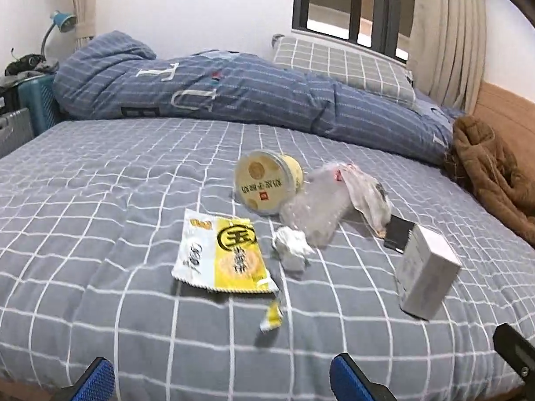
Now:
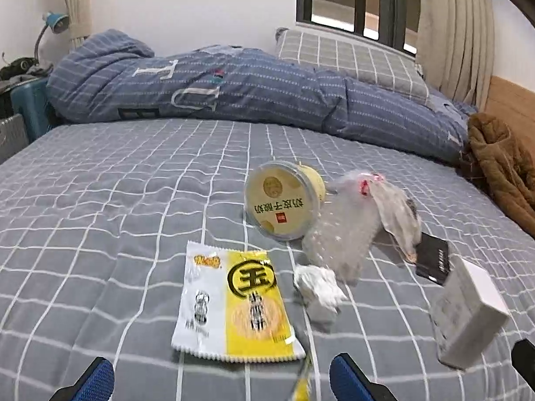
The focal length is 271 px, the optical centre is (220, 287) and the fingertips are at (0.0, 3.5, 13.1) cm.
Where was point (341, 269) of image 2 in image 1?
[313, 236]
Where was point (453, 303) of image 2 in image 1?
[411, 261]
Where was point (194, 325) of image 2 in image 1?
[189, 264]
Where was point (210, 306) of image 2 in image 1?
[202, 254]
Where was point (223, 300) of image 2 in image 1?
[212, 251]
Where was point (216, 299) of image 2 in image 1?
[207, 250]
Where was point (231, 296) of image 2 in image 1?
[219, 249]
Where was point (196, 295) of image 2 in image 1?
[191, 246]
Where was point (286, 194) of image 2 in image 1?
[268, 176]
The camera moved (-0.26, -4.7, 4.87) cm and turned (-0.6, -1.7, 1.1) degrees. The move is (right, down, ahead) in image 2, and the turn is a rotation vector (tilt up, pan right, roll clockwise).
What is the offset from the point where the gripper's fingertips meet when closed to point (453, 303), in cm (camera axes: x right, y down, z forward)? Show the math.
Match in image 1: (411, 261)
Lens distortion: too large to triangulate
Estimated depth ≈ 17.1 cm
Right of the camera ≈ 20.3 cm
Down from the camera ≈ 1.4 cm
From the fingertips = (right, down, depth) − fingertips = (20.3, 1.4, 17.1) − (0.0, 3.5, 13.1) = (20.3, -2.1, 4.0) cm
Would the fingertips close on that exact spot? no
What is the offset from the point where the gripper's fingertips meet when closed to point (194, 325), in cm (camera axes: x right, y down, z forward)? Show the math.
Match in image 1: (189, 264)
Lens distortion: small
Corrected for the turn = (189, 264) rotated by (0.6, 1.7, -1.1) degrees = (197, 262)
Disparity in y = 262 − 325 = -63 px
Pixels from centre = 262 − 287 = -25 px
Depth = (focal length × move down − pixels from centre × move ahead) ÷ disparity = (271 × (-4.7) − (-25) × 4.87) ÷ (-63) = (-1273.7 − (-121.75)) ÷ (-63) = -1151.95 ÷ (-63) = 18.3 cm
Right of the camera = (x − centre x) × depth ÷ focal length = (194 − 220) × 18.3 ÷ 271 = -1.8 cm
Down from the camera = (y − centre y) × depth ÷ focal length = (325 − 287) × 18.3 ÷ 271 = 2.6 cm
From the fingertips = (right, down, depth) − fingertips = (-1.8, 2.6, 18.3) − (0.0, 3.5, 13.1) = (-1.8, -0.9, 5.2) cm
Would the fingertips close on that exact spot? no
